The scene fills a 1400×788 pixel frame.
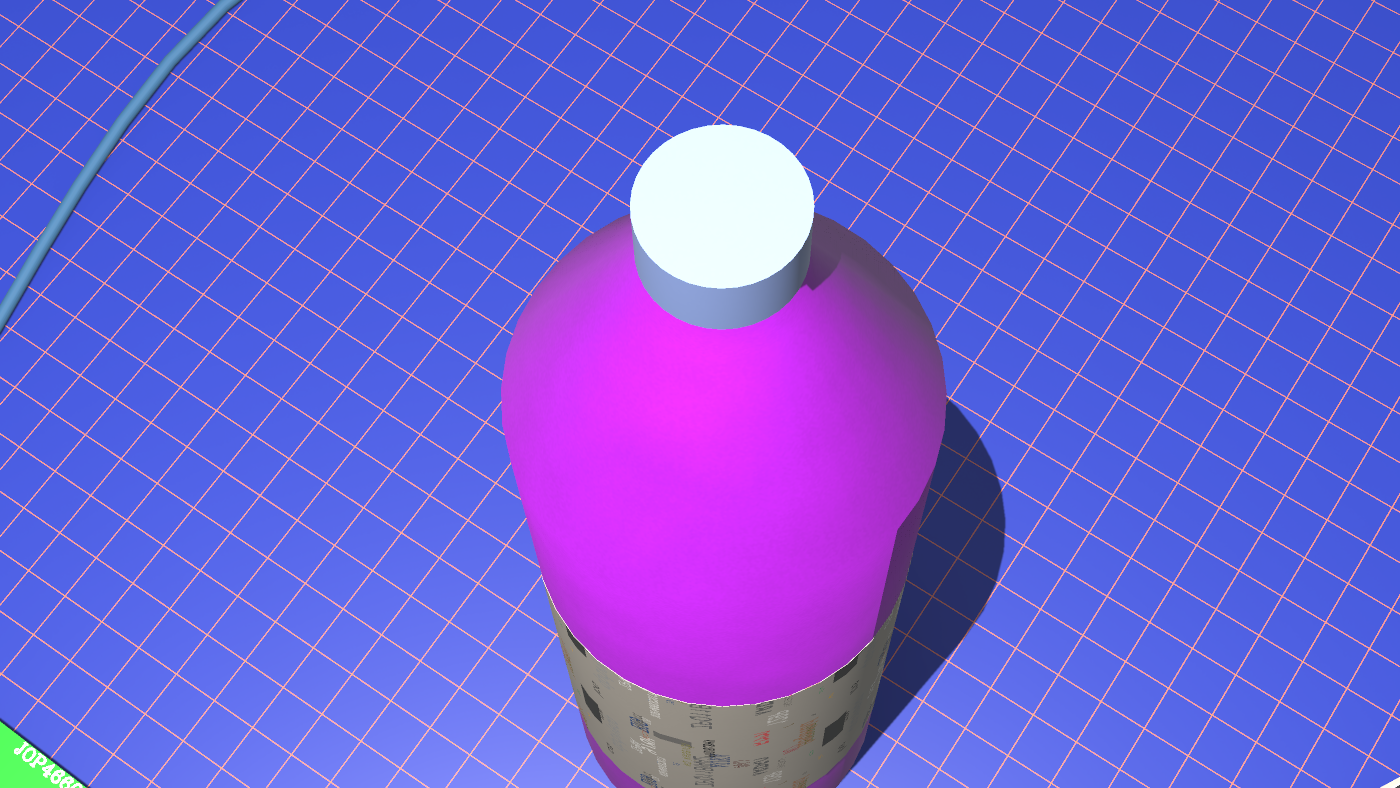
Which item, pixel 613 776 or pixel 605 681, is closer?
pixel 605 681

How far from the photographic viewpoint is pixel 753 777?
53.7 cm

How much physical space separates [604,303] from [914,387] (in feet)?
0.212

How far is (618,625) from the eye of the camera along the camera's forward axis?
1.402ft

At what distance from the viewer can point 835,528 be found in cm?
38.9

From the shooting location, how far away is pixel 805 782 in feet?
1.858

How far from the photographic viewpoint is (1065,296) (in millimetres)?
674

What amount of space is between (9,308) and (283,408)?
0.318 ft

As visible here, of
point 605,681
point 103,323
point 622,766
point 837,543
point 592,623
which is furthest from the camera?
point 103,323

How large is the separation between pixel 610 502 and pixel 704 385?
3.8 cm

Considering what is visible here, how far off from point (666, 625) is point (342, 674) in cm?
24.2

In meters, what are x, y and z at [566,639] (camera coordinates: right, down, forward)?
(-0.032, 0.058, 0.492)

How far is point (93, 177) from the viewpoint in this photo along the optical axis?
2.276 feet

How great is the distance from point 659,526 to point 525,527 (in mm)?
267

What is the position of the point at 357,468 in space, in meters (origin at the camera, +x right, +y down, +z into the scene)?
(-0.108, 0.023, 0.655)

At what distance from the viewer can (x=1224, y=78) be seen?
705 mm

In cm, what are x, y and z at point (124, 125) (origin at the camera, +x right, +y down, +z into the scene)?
(-19.3, -9.0, 69.9)

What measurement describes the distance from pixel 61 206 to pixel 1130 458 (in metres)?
0.357

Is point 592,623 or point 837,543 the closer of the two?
point 837,543

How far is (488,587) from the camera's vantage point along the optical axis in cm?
63.9

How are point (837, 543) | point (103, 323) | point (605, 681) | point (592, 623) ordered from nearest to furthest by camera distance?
point (837, 543), point (592, 623), point (605, 681), point (103, 323)

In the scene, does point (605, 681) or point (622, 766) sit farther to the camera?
point (622, 766)

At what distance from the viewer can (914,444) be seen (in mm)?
397
